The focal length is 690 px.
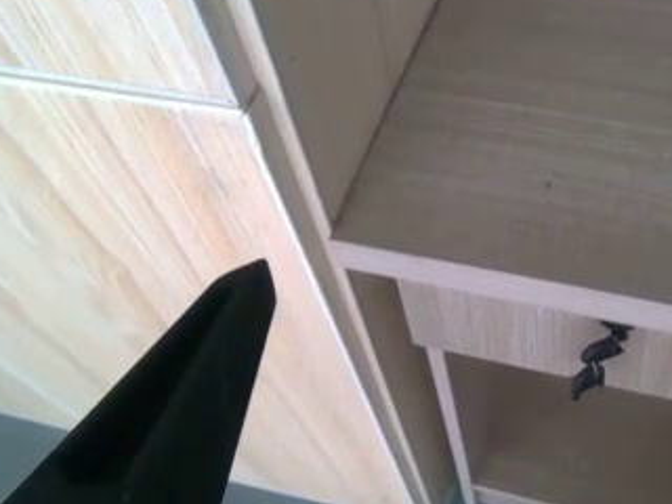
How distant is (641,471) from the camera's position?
849 mm

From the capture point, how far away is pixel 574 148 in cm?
42.3

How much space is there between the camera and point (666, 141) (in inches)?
16.23

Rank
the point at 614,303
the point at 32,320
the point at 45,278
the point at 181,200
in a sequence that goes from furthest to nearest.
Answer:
the point at 32,320 → the point at 45,278 → the point at 181,200 → the point at 614,303

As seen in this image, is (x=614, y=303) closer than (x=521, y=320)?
Yes

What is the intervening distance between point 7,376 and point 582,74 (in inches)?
29.03

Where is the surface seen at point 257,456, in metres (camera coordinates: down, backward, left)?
(0.255, -0.861, 0.094)

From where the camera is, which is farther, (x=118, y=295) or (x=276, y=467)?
(x=276, y=467)

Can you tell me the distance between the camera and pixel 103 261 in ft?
1.666

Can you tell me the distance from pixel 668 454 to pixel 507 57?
647mm

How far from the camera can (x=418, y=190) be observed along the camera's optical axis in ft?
1.397

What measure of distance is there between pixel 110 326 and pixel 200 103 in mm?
333

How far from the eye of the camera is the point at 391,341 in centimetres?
55.9

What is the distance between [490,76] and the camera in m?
0.474

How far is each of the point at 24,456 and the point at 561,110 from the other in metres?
1.169

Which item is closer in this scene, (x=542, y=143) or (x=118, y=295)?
(x=542, y=143)

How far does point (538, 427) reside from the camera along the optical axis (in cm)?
91.6

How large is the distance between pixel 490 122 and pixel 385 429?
1.085ft

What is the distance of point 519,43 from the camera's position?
0.489 m

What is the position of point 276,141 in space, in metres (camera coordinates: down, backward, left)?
(-0.054, -0.356, 0.027)

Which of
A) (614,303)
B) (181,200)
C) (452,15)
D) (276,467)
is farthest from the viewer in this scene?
(276,467)

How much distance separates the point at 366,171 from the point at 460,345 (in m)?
0.154

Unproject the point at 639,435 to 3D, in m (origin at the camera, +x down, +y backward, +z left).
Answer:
(0.255, -0.875, -0.421)
